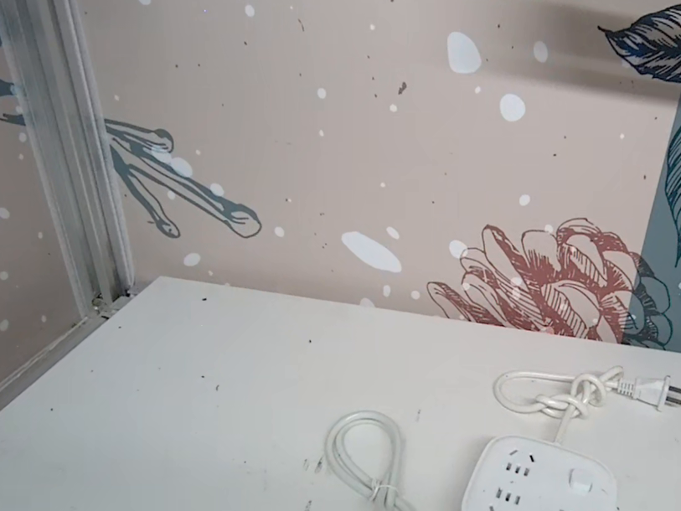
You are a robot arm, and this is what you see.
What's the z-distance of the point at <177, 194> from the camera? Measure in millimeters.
The depth is 648 mm.
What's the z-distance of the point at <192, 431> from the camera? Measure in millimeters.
The depth is 458 mm.
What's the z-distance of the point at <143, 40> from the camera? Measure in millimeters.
The depth is 597 mm.
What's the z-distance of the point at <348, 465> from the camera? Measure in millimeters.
The depth is 411 mm.
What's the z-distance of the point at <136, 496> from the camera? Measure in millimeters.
The depth is 408 mm.
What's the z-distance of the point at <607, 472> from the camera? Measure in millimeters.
The depth is 348 mm.
